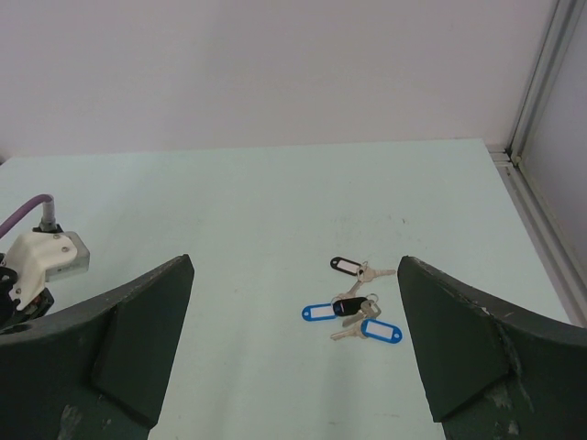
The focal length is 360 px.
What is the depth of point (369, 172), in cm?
66.3
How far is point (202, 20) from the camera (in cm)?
60.9
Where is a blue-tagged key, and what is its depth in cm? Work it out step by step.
Position in the image: (373, 329)
Edges: (361, 325), (401, 337)
Apparent size = sqrt((401 - 361)^2 + (337 - 325)^2) = 42 px
Actual size: about 4.9 cm
Depth = focal length * actual size / apparent size = 360 * 4.9 / 42 = 42.0 cm
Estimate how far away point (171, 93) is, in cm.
71.0
